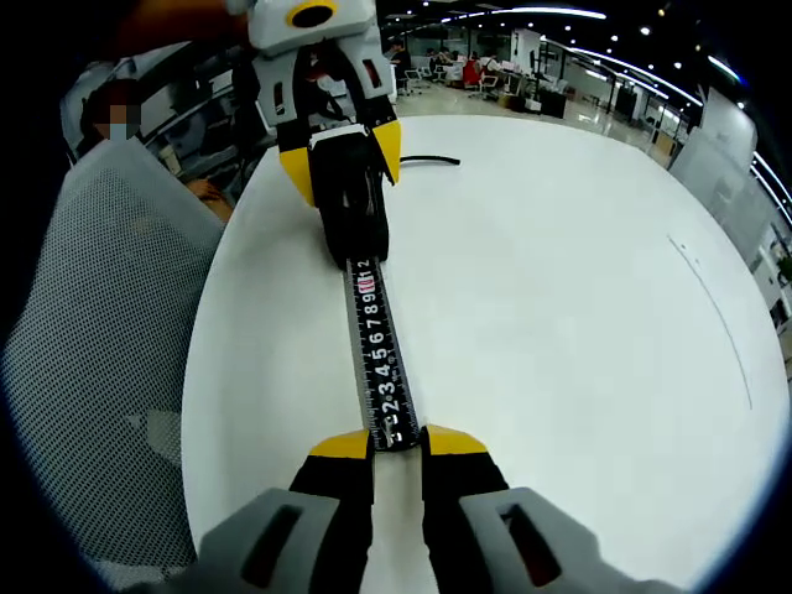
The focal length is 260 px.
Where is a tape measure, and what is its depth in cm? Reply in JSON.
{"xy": [394, 427], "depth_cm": 11.4}
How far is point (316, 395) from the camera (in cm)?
14.0
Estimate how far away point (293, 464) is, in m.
0.12
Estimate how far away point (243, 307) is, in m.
0.18
